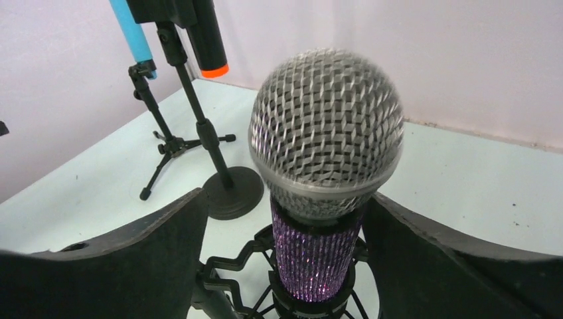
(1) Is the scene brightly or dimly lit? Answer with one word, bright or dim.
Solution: Bright
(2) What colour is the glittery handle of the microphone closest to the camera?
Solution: Purple
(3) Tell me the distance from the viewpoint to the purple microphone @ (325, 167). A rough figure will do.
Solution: About 8 cm
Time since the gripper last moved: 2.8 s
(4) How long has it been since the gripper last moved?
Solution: It has been 2.8 s since the gripper last moved.
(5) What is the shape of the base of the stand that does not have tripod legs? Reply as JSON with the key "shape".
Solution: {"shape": "round"}
